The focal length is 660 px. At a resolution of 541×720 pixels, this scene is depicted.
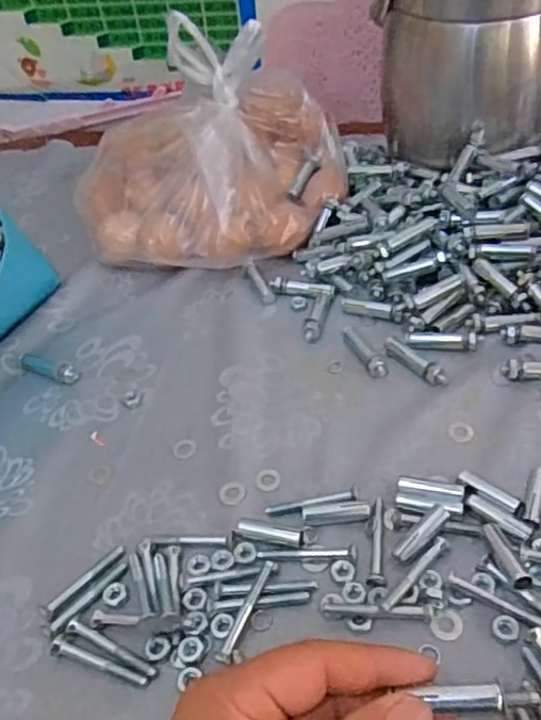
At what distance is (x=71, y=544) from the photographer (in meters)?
0.398

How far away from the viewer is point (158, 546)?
0.387 m

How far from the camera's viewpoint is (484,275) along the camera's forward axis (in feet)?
1.651

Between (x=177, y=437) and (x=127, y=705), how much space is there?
0.568ft

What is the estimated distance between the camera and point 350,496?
0.393m

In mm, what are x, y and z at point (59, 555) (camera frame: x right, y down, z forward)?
(-126, 116, 394)

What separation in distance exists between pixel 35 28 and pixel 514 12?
536 millimetres

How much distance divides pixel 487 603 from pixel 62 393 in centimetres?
32.8

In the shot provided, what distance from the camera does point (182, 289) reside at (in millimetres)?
578

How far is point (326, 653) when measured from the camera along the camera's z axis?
244 mm

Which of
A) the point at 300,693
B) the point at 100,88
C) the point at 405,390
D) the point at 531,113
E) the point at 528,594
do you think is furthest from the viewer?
the point at 100,88

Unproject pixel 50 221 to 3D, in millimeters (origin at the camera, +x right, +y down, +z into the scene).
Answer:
(-226, -143, 688)

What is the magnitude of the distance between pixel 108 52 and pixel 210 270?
0.368 meters

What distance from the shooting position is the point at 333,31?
719 millimetres

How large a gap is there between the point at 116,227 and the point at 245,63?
17.6 centimetres

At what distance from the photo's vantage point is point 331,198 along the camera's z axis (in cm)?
58.8

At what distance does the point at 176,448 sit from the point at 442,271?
0.797ft

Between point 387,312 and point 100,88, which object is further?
point 100,88

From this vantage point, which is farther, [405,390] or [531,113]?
[531,113]

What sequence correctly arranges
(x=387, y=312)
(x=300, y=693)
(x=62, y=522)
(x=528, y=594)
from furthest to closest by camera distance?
(x=387, y=312)
(x=62, y=522)
(x=528, y=594)
(x=300, y=693)

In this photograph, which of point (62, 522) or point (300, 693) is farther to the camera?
point (62, 522)

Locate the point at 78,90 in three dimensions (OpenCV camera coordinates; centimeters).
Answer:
(-23.3, -32.7, 81.5)

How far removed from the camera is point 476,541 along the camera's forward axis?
368mm
